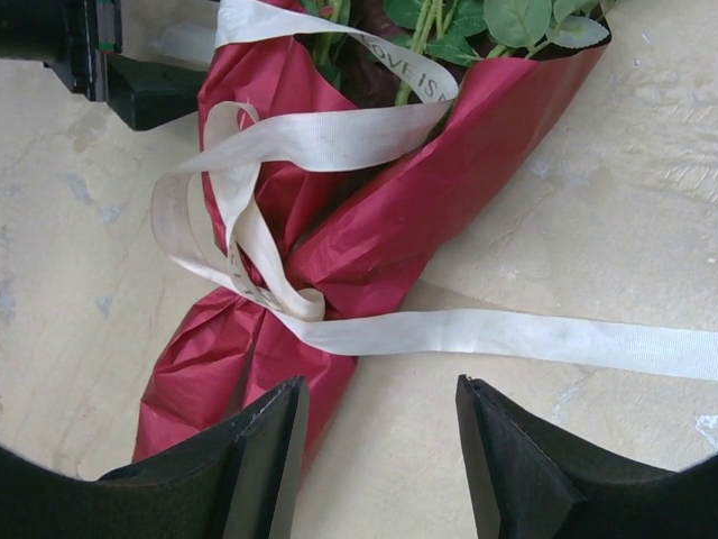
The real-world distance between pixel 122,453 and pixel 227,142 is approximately 275 mm.
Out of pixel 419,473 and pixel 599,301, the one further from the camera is pixel 419,473.
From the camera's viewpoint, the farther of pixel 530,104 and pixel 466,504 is pixel 466,504.
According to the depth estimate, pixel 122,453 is 382 mm from the camera.
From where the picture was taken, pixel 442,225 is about 229 mm away.
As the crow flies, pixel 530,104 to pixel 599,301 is 117 mm.
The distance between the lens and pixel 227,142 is 239 mm.
